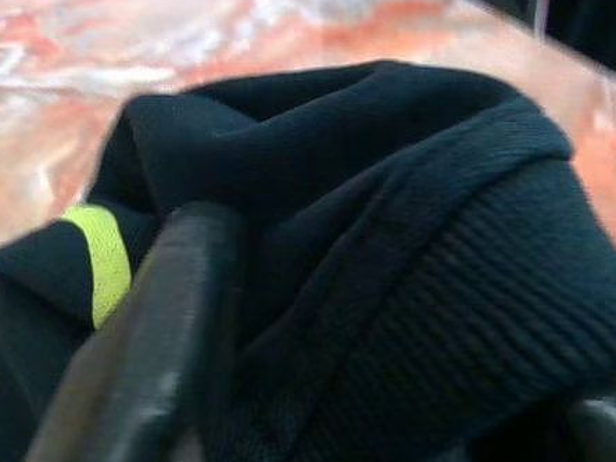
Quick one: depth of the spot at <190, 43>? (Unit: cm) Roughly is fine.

40 centimeters

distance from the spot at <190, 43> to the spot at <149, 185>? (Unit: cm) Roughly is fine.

32 centimeters

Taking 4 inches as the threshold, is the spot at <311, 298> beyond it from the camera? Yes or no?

no

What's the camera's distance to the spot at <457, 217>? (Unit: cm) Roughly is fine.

6 centimeters

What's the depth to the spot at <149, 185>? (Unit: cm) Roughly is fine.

11 centimeters

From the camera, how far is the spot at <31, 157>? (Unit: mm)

302 millimeters

